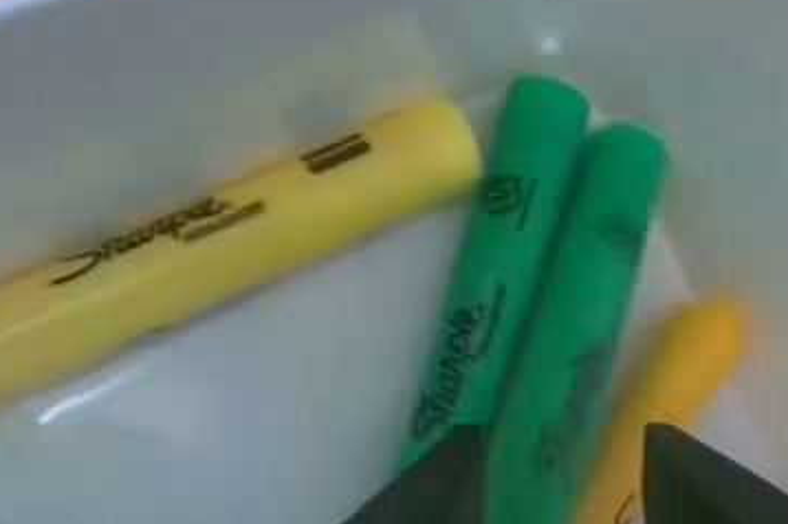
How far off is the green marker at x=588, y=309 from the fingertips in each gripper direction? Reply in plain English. 0.8 centimeters to the right, 0.9 centimeters up and 4.1 centimeters forward to get there.
